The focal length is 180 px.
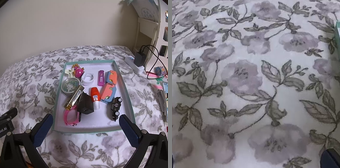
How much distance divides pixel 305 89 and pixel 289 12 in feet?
0.696

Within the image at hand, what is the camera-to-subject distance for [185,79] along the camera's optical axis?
32.0cm

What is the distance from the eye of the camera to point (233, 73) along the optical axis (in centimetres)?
31.3

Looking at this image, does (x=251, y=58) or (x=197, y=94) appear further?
(x=251, y=58)

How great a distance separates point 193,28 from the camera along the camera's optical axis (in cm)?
41.1

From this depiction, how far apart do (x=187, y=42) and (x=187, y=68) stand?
0.273ft

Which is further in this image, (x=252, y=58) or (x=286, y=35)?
(x=286, y=35)

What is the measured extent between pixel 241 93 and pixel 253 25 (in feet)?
0.573

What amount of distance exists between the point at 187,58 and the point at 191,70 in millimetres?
38

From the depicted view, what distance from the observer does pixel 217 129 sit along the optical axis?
0.256 m

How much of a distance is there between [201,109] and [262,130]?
4.07 inches

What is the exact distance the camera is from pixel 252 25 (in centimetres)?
38.5

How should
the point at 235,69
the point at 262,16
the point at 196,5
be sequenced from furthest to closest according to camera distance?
the point at 196,5 > the point at 262,16 > the point at 235,69

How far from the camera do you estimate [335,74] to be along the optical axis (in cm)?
28.7

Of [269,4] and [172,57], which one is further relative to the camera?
[269,4]

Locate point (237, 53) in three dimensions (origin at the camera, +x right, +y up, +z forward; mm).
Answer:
(-35, 59, 342)

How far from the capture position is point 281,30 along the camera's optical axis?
365 millimetres

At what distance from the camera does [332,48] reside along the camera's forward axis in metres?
0.321

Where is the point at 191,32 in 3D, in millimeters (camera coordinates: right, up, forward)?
(-151, 125, 406)

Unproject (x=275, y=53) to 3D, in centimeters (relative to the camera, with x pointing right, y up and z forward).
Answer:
(3.5, 5.5, 32.8)

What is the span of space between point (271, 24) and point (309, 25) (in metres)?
0.083

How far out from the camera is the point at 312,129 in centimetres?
24.0

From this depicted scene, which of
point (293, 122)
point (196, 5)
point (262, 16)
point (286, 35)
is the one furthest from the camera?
point (196, 5)
